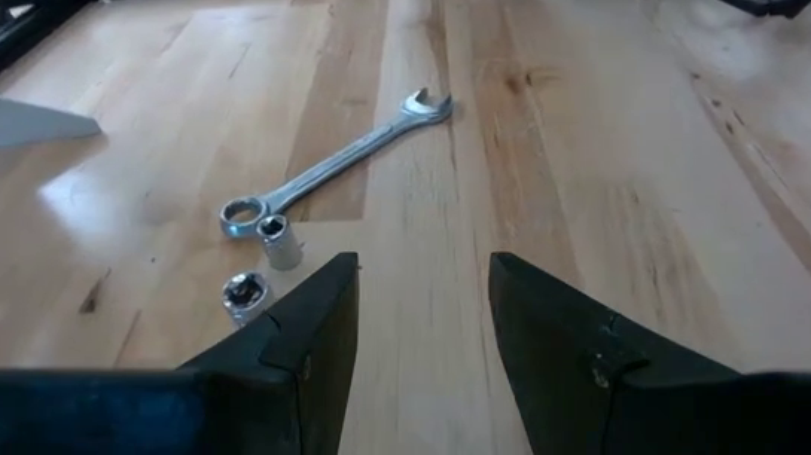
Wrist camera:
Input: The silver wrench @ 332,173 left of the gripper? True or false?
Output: true
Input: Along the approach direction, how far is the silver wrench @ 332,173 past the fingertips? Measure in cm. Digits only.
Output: 13.1
